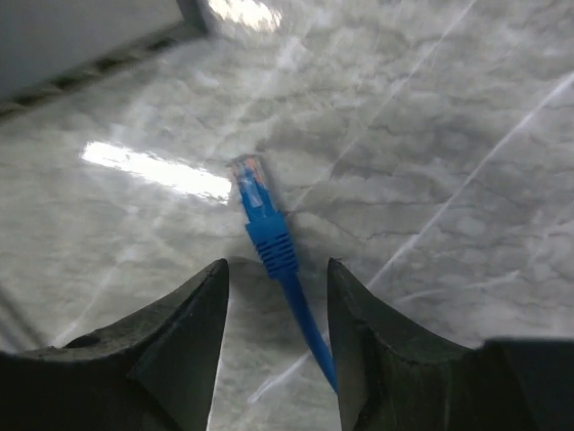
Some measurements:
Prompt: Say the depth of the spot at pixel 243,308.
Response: About 15.9 centimeters

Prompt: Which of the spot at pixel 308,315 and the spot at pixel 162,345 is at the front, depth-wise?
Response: The spot at pixel 162,345

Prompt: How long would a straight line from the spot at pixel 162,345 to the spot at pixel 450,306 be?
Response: About 11.6 centimeters

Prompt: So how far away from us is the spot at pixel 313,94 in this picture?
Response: About 13.4 centimeters

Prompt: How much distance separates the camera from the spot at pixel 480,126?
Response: About 13.3 centimeters

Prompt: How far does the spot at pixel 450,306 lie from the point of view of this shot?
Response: About 15.3 centimeters

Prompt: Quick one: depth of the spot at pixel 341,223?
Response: About 14.6 centimeters

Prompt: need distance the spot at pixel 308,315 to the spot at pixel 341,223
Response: About 3.8 centimeters

